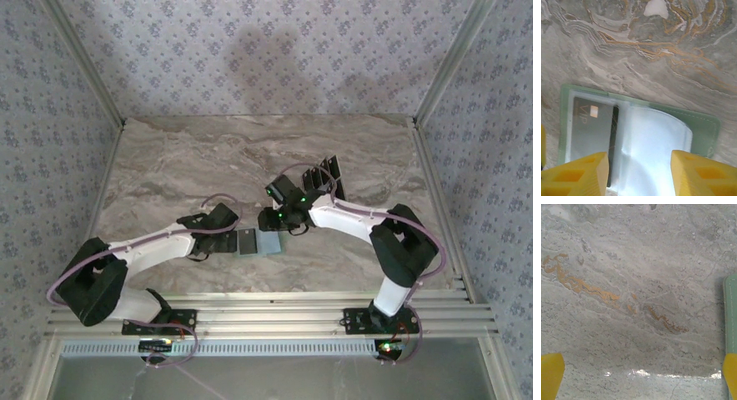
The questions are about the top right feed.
Q1. What's the distance from my viewpoint to the card holder @ <702, 127>? Measure in inches.
A1. I'd estimate 5.1 inches.

Q2. If the jaws kept going straight ahead, would they pass within 0.9 inches of the card holder @ <702, 127>? (yes/no)
A2. No

